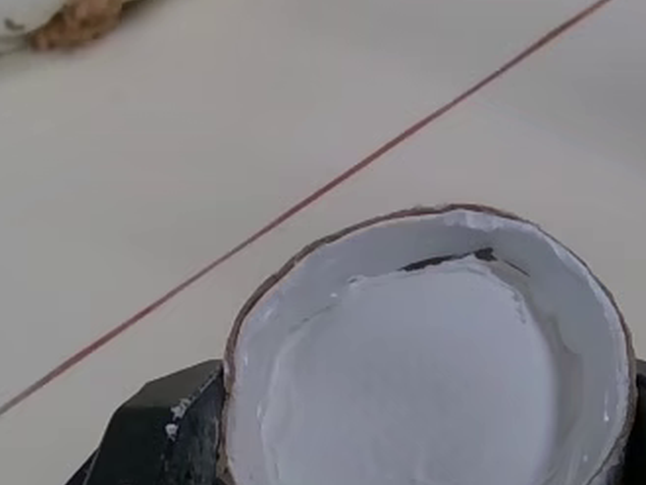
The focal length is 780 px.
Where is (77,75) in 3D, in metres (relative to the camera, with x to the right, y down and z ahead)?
(-0.103, -0.070, 0.337)

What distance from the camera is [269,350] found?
0.100 meters

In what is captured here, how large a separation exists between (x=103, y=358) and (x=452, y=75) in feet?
0.539

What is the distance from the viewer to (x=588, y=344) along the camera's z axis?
8.9cm

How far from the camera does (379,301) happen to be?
0.102 meters

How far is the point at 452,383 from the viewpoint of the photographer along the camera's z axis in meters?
0.091

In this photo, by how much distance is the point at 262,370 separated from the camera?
98 mm

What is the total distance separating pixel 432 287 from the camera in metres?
0.101

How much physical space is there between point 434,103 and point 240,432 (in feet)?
0.682

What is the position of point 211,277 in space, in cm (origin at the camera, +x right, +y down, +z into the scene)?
(-3.2, 1.0, 22.4)

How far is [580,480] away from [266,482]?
0.112ft

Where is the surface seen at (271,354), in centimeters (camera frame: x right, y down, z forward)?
(-0.7, 1.5, 10.0)

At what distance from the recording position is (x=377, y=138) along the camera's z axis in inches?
10.54

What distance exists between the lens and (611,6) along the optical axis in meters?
0.317

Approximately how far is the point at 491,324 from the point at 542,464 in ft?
0.066

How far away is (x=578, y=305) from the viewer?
9.3 cm

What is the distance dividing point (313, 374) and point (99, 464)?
31mm
